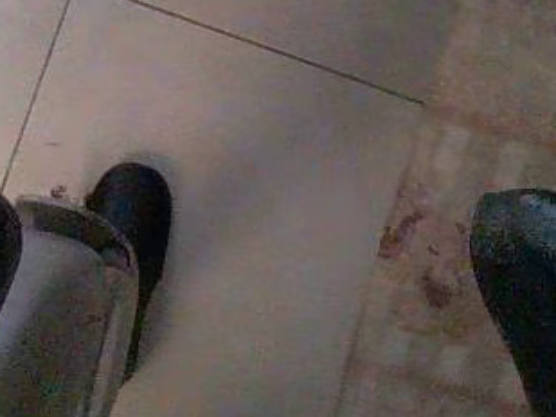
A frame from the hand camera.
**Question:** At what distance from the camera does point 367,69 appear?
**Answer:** Looks like 0.620 m.

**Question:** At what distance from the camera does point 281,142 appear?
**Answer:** Looks like 0.619 m.

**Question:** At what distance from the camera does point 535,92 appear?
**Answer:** Looks like 0.638 m.

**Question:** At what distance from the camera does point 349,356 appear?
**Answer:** Looks like 0.644 m.

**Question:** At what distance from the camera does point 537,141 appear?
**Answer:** Looks like 0.642 m.

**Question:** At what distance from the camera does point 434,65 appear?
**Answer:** Looks like 0.626 m.

